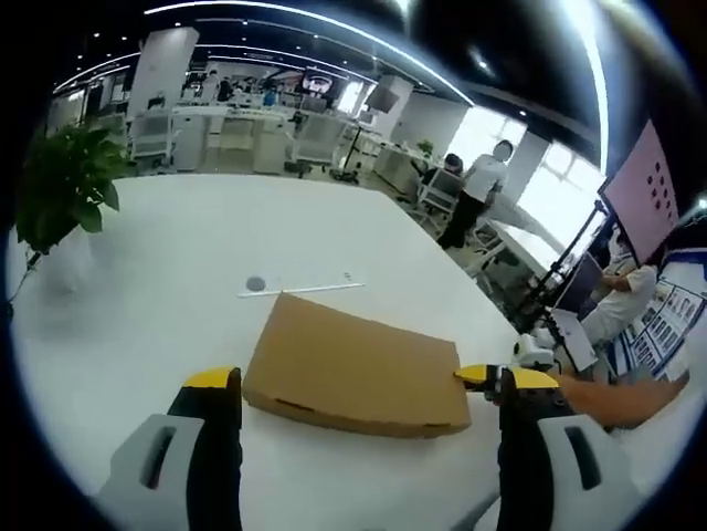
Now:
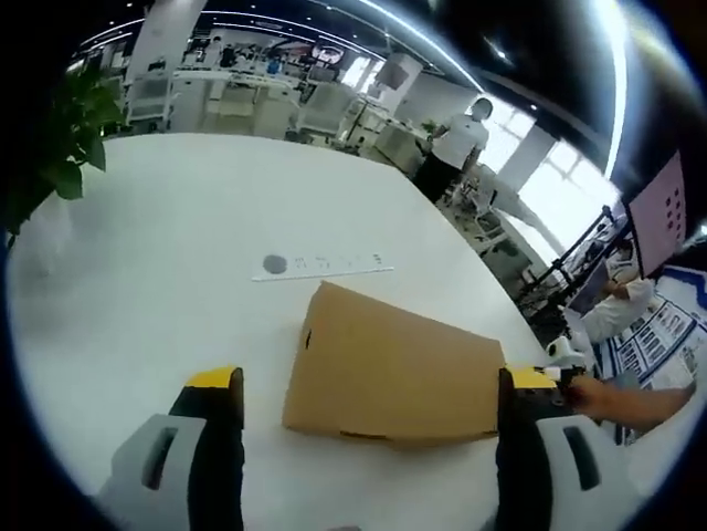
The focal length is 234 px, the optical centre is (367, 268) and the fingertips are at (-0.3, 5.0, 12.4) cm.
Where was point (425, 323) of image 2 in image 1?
[377, 328]
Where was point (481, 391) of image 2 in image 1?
[438, 386]
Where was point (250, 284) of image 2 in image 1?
[234, 300]
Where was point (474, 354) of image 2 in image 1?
[428, 354]
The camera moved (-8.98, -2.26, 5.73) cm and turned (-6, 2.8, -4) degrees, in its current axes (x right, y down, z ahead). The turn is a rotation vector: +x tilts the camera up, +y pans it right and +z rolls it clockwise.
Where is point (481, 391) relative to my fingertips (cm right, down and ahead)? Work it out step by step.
Same point in image 1: (438, 386)
Lens distortion: too large to triangulate
Estimated depth ≈ 23.8 cm
Right of the camera ≈ 14.3 cm
Down from the camera ≈ 15.4 cm
Offset = (right, down, depth) − fingertips = (14.3, 15.4, 23.8) − (-0.3, 5.0, 12.4) = (14.6, 10.4, 11.4) cm
Between the fingers? no
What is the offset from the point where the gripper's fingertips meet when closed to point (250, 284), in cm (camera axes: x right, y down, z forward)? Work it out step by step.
Same point in image 1: (234, 300)
Lens distortion: too large to triangulate
Estimated depth ≈ 30.5 cm
Right of the camera ≈ -16.8 cm
Down from the camera ≈ 2.4 cm
Offset = (right, down, depth) − fingertips = (-16.8, 2.4, 30.5) − (-0.3, 5.0, 12.4) = (-16.5, -2.6, 18.1) cm
Between the fingers? no
